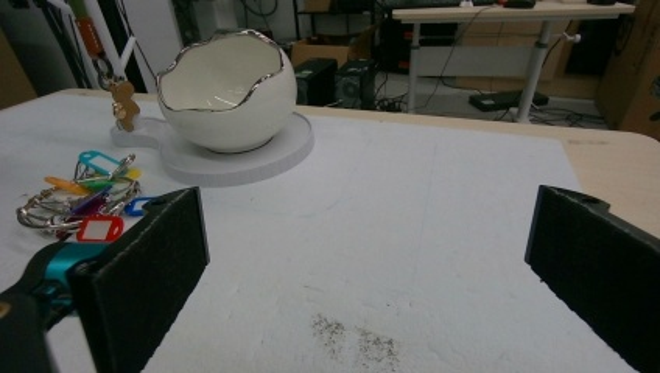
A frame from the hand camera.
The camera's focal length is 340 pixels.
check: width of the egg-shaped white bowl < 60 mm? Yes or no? No
